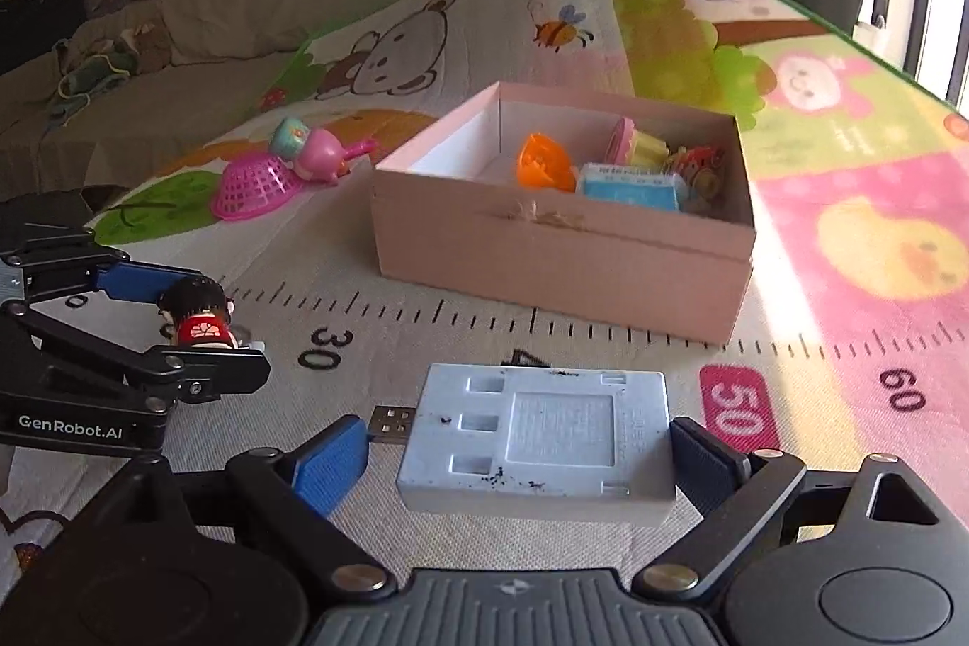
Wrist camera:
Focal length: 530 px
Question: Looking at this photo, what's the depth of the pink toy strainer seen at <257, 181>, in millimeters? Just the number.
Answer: 366

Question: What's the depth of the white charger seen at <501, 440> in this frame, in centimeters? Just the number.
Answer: 12.5

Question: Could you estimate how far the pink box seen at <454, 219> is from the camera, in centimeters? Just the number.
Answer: 26.4

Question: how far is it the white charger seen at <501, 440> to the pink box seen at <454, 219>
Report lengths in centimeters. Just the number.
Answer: 15.9

